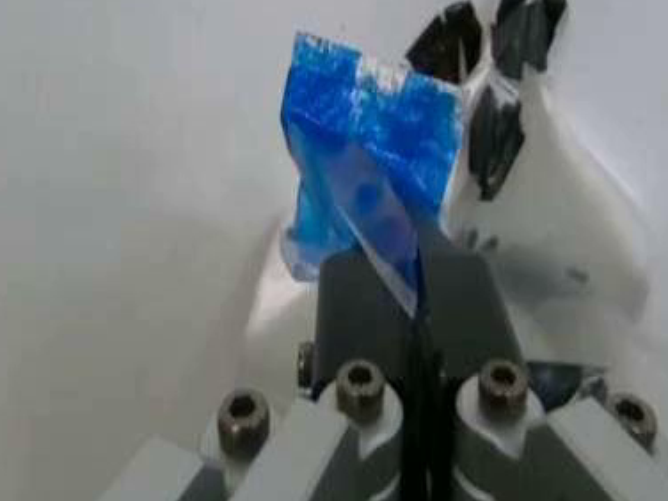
Question: Need depth of the spot at (148, 251) from the camera.
Answer: About 17.2 in.

Question: Need depth of the spot at (656, 375) from the camera.
Answer: About 21.8 in.

Question: Need depth of the spot at (167, 317) from the camera.
Answer: About 18.1 in.

Question: Need depth of the spot at (15, 279) from the camera.
Answer: About 17.0 in.

Question: Need depth of the spot at (599, 354) from the camera.
Answer: About 19.9 in.

